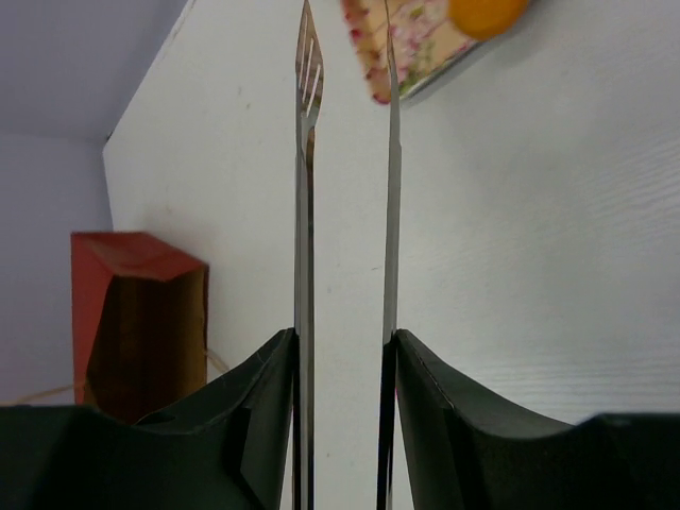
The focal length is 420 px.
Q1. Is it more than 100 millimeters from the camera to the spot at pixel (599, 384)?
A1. yes

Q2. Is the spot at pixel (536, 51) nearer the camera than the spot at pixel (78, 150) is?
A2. yes

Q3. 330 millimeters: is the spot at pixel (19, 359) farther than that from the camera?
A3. yes

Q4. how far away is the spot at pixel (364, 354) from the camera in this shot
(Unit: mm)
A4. 356 millimeters

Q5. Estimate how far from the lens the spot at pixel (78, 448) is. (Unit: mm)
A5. 32 millimeters

